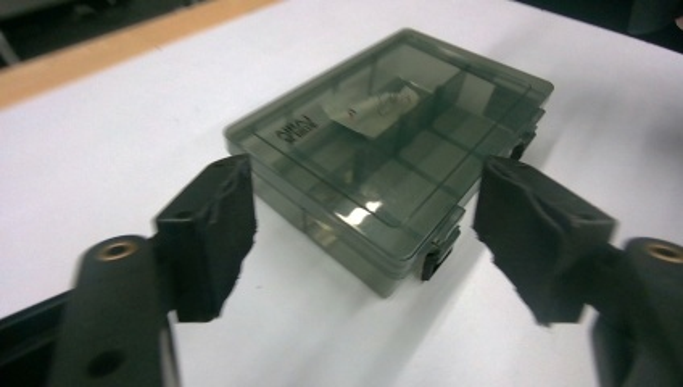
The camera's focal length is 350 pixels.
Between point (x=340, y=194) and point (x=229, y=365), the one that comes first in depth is point (x=229, y=365).
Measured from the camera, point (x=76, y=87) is 30.0 cm away.
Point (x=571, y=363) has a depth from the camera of 17.9 cm.
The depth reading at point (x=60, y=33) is 152.6 cm.
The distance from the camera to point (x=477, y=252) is 22.0 cm.
